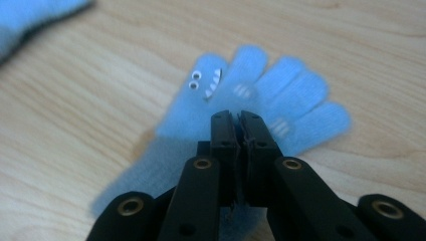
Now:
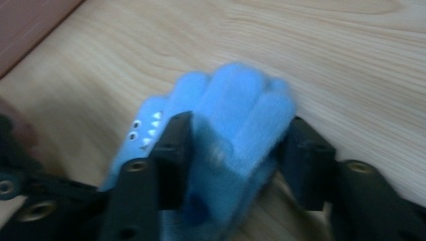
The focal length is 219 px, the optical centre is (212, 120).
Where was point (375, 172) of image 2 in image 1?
on the gripper
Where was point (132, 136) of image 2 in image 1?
moved
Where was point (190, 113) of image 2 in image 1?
moved
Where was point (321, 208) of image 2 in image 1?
on the gripper
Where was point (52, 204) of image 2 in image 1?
on the gripper
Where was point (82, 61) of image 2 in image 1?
out of view
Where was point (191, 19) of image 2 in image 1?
out of view
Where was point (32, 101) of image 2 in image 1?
out of view
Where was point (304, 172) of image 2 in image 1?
on the gripper
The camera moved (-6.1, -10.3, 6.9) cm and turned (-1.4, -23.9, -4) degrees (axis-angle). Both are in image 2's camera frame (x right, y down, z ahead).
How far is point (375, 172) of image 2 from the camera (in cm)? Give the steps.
In image 1: it moves with the camera, so can't triangulate
Estimated depth ≈ 6.4 cm
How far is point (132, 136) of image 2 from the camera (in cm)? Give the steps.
In image 1: it moved, so can't triangulate
Estimated depth ≈ 10.1 cm
